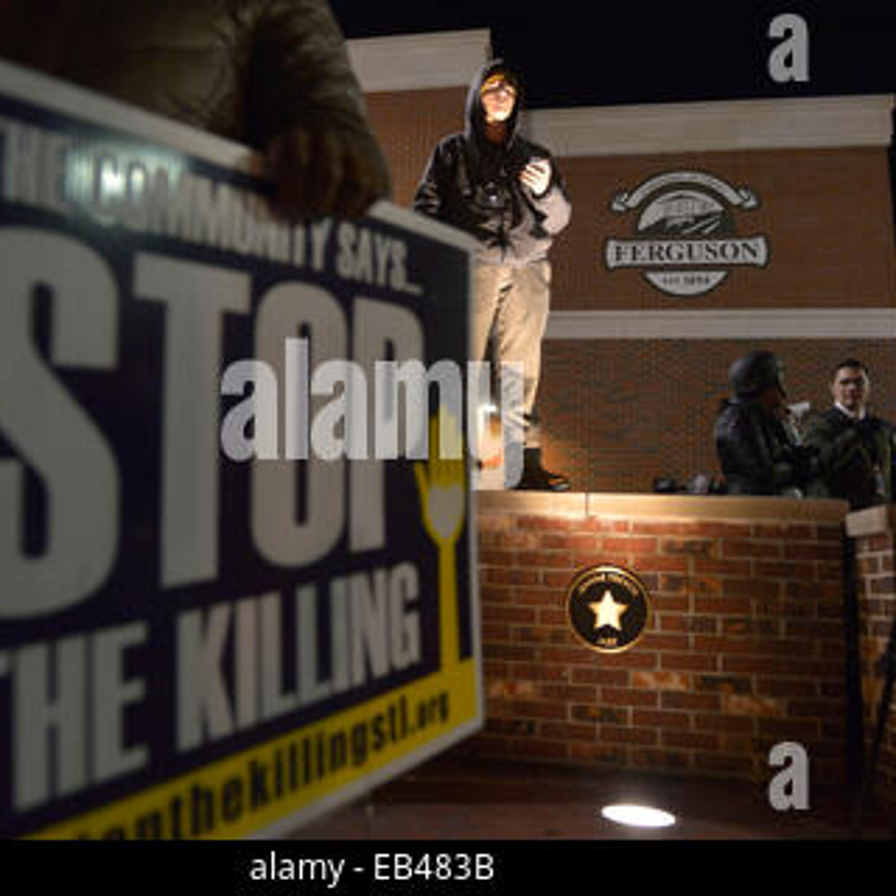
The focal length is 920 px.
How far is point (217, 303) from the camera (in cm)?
160.6
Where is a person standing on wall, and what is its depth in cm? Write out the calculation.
Position in the image: (508, 239)
Edges: (485, 65), (536, 485)
Apparent span = sqrt((536 - 485)^2 + (485 - 65)^2) = 423 px
True span: about 158.8 cm
Distance = focal length * true span / apparent span = 920 * 158.8 / 423 = 345.4 cm
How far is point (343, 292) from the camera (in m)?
1.698
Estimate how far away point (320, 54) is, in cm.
179.6
